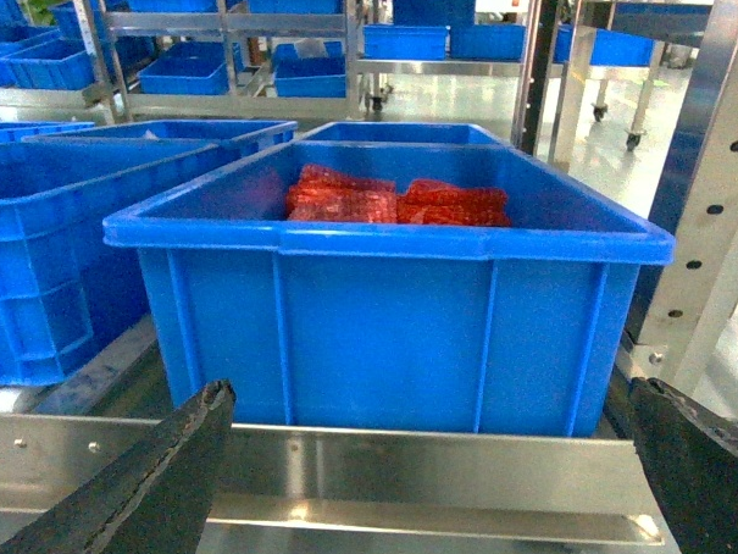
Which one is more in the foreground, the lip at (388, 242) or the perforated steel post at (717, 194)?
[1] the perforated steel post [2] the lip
2
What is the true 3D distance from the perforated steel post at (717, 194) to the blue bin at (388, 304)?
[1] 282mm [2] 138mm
1
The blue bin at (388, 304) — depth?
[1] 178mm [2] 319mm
2
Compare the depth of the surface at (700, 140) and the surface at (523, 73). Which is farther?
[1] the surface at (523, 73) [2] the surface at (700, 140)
1
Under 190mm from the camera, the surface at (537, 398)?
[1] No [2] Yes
1
